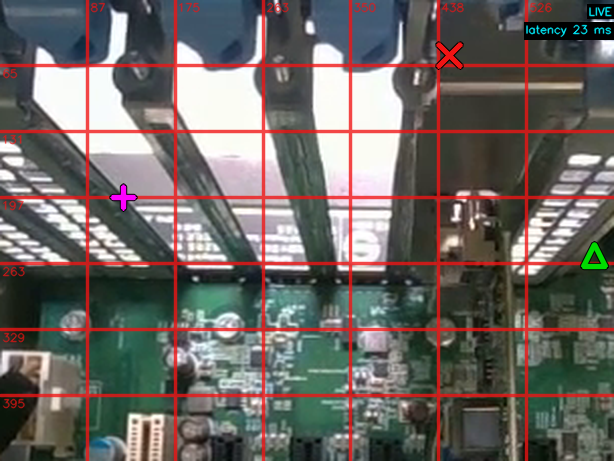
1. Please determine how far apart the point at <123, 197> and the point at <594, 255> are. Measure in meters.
~0.130 m.
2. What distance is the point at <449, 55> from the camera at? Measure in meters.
~0.117 m.
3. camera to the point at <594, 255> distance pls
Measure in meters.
~0.220 m.
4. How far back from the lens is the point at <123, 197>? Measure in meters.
~0.167 m.
